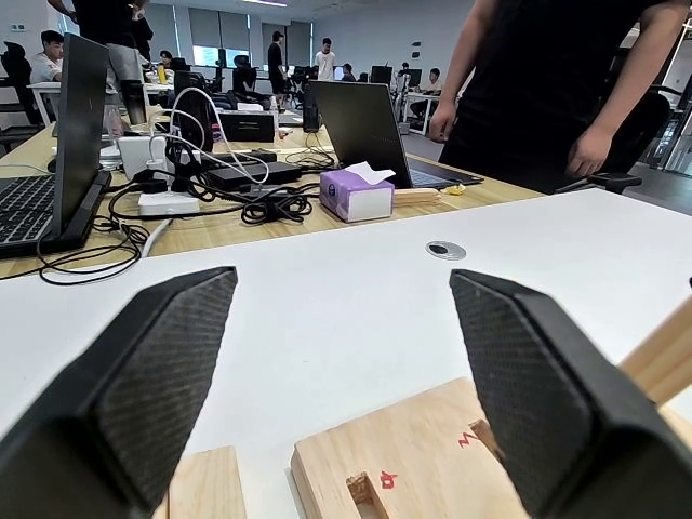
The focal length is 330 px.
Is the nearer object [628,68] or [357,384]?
[357,384]

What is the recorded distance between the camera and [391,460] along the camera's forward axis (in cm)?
19.2

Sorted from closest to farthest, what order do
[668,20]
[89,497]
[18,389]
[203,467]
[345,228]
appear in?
[89,497] → [203,467] → [18,389] → [345,228] → [668,20]

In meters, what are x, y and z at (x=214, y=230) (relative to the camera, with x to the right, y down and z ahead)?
(-0.214, -0.063, 0.539)

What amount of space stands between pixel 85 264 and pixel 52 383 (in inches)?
18.06

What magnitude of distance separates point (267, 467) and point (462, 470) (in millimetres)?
120

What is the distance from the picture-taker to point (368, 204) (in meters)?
0.592

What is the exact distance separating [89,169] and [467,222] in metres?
0.670

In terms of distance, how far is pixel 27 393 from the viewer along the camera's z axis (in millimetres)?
247

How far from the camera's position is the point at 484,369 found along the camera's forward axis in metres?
0.079

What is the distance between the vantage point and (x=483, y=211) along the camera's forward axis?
0.697 m

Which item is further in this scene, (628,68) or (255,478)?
(628,68)

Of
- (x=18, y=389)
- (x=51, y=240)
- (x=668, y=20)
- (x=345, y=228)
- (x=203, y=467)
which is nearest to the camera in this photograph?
(x=203, y=467)

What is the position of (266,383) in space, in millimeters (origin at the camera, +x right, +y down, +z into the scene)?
(-64, 94, 270)

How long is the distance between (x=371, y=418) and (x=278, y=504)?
0.073 meters

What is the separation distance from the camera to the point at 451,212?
2.220 feet

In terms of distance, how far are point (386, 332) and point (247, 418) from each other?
15.5cm

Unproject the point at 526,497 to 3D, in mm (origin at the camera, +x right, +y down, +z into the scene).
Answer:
(35, 44, 63)

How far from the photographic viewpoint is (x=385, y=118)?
665 mm

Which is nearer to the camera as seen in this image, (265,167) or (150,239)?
(150,239)

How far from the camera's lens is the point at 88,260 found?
0.420 m

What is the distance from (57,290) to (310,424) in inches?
12.90

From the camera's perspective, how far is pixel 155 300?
67 millimetres
